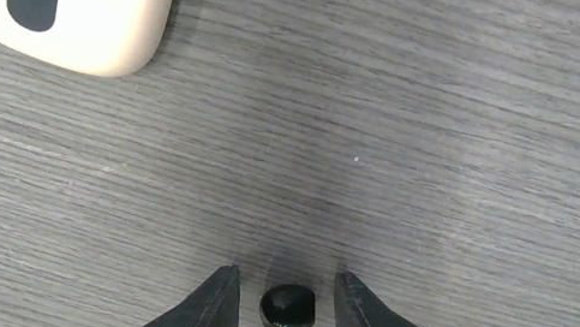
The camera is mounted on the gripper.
Estimate how far the cream-white charging case at 79,5 sits to the left or right of the gripper tips. Report lengths in millimetres.
=> 47 millimeters to the left, more or less.
Could you estimate how far the black earbud at 287,305 is from the fingertips of the gripper? Report lengths in millimetres.
=> Close to 7 millimeters.
